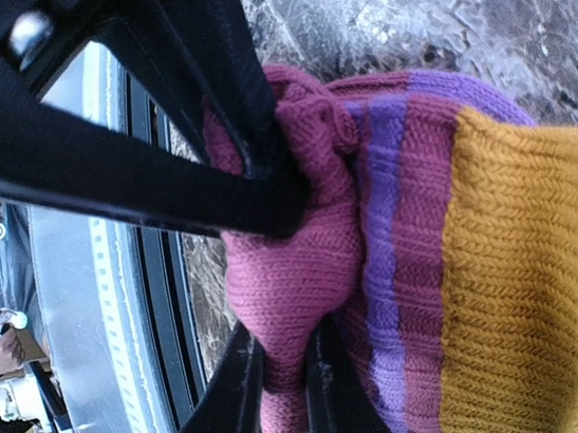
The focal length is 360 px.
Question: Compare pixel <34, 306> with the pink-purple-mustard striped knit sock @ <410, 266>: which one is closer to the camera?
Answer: pink-purple-mustard striped knit sock @ <410, 266>

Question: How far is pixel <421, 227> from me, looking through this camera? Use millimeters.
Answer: 63

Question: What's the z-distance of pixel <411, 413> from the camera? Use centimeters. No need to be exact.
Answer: 7

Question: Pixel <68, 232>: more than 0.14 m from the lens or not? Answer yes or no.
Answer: Yes

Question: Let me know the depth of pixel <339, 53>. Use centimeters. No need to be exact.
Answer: 9

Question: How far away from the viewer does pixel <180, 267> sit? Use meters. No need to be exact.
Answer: 0.15

